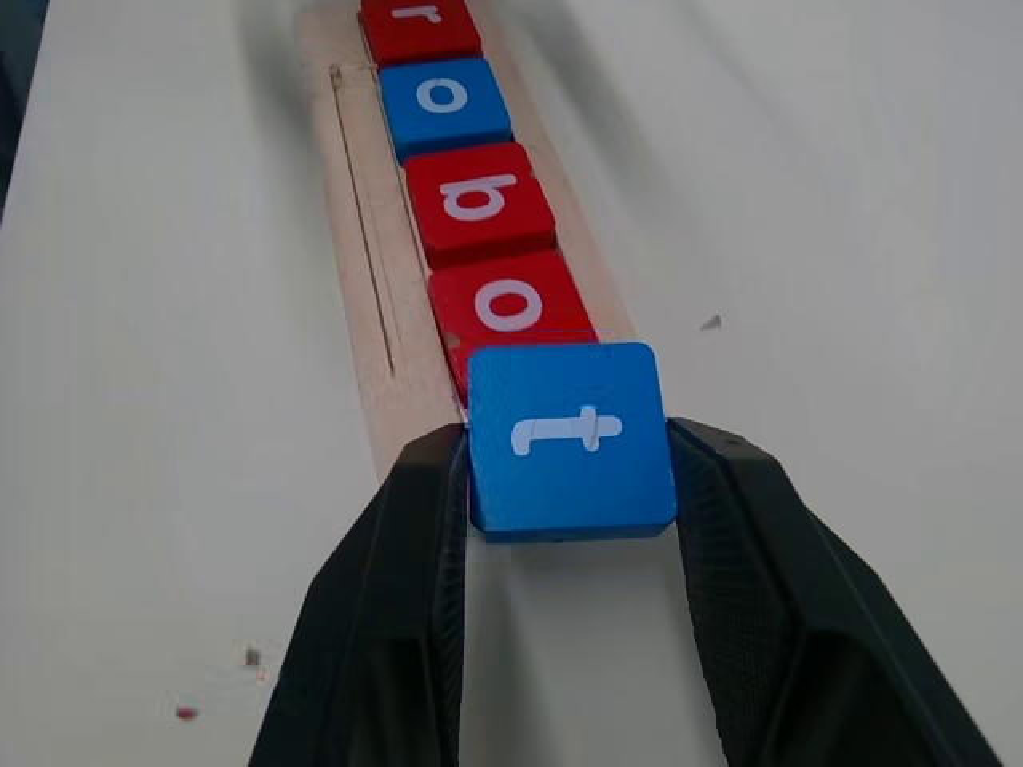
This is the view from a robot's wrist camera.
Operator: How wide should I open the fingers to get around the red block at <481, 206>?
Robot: roughly 3.1 centimetres
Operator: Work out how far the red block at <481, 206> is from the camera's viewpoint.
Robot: It's about 14.9 centimetres away.
